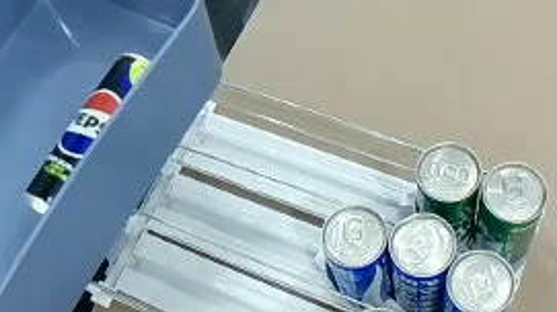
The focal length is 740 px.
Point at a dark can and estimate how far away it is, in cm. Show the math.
Location: (479, 282)
Opposite edges: (446, 287), (506, 309)
Span in the image = sqrt((506 - 446)^2 + (309 - 287)^2) = 64 px
Actual span: about 4.7 cm
Distance from the camera = focal length * actual span / span in the image = 740 * 4.7 / 64 = 54.3 cm
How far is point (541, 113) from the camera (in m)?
0.743
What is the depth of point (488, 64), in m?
0.767
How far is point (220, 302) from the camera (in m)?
0.697
